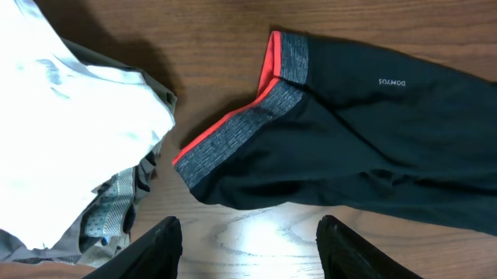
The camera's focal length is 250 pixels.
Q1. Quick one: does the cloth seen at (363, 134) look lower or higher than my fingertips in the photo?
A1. Higher

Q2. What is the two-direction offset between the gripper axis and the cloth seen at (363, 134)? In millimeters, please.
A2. Right by 152 millimeters, then down by 71 millimeters

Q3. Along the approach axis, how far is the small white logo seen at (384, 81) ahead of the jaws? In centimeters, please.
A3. 28.9 centimeters

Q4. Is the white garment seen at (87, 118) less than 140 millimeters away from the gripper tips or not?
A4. No

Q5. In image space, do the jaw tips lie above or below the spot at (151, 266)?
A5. Above

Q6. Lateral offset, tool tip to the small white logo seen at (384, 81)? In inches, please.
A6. Right by 7.5 inches

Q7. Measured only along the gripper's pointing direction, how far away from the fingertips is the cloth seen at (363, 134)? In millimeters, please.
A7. 238 millimeters

